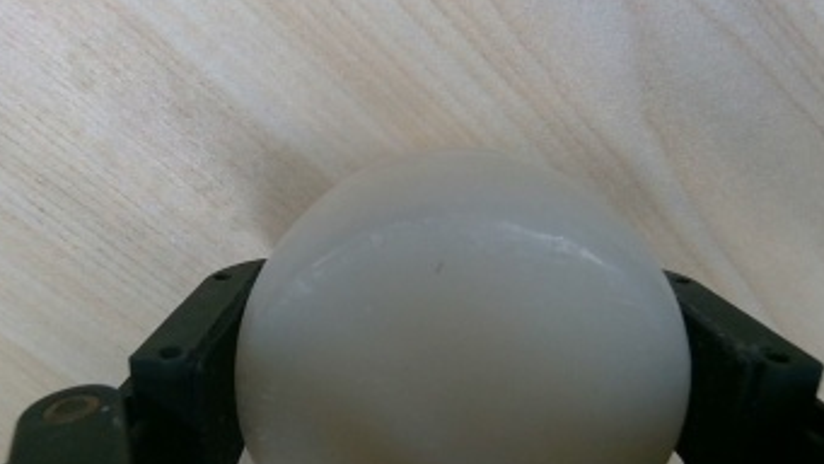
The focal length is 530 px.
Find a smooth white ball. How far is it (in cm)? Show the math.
Position in the image: (465, 368)
Edge pixels: (238, 352), (687, 352)
Size in the image = 687 − 238 = 449 px
True size ≈ 6.3 cm
Depth = focal length × true size ÷ size in the image = 530 × 6.3 ÷ 449 = 7.4 cm
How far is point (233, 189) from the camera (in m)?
0.11
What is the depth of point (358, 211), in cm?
6.8
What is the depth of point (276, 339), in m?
0.07
